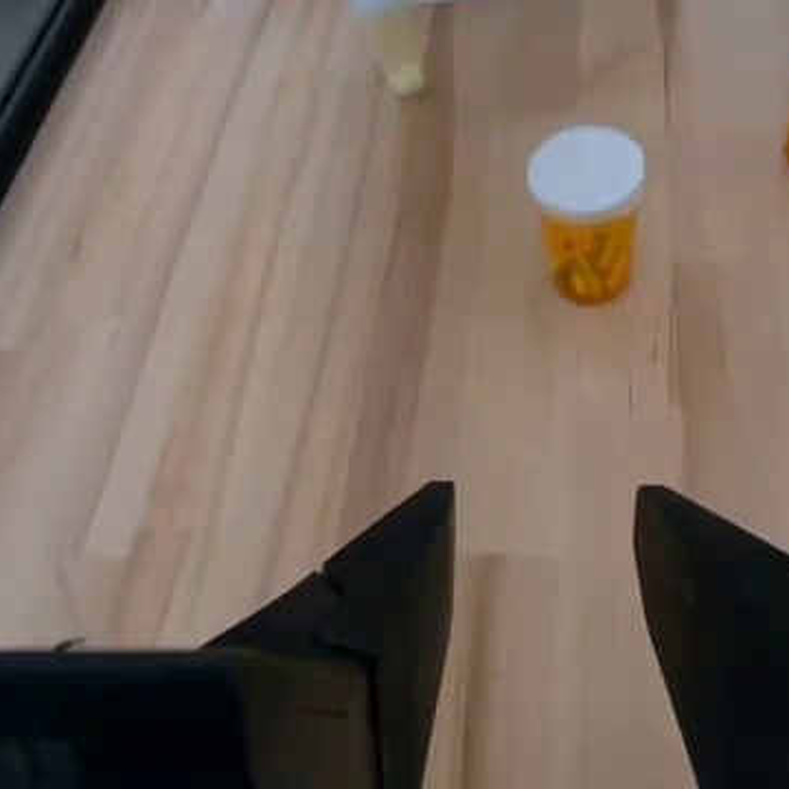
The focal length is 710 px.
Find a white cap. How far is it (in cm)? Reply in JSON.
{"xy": [588, 161], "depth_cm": 27.9}
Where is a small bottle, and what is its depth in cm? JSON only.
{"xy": [408, 58], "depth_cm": 40.9}
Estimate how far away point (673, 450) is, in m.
0.29
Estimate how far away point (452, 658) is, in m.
0.26
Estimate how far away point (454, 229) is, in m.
0.36
